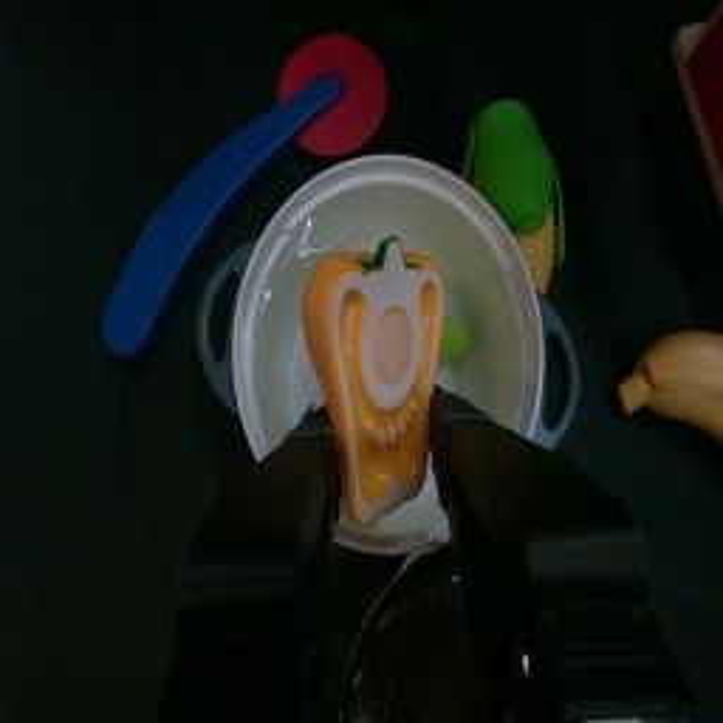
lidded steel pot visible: no
